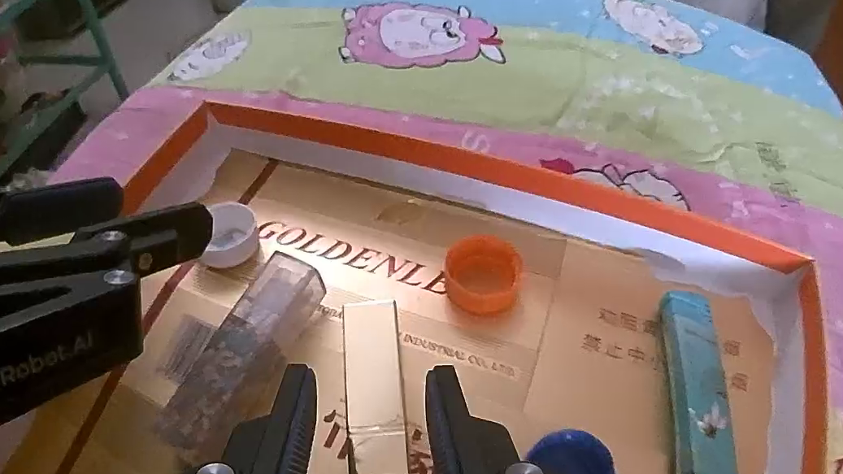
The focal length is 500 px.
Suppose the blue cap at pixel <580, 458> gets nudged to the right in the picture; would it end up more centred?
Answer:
no
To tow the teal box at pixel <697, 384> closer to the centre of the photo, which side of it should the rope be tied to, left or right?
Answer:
left
